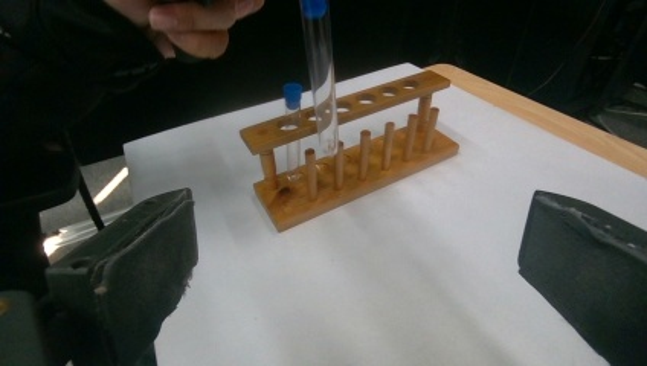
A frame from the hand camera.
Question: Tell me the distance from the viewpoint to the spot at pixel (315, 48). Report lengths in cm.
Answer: 16.9

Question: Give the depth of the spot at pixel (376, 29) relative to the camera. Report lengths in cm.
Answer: 138.7

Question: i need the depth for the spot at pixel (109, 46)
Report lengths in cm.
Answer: 23.6

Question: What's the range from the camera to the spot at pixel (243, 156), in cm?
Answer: 42.7

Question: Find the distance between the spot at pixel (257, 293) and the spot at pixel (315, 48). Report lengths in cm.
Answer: 20.2

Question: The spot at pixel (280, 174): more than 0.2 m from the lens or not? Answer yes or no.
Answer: Yes.

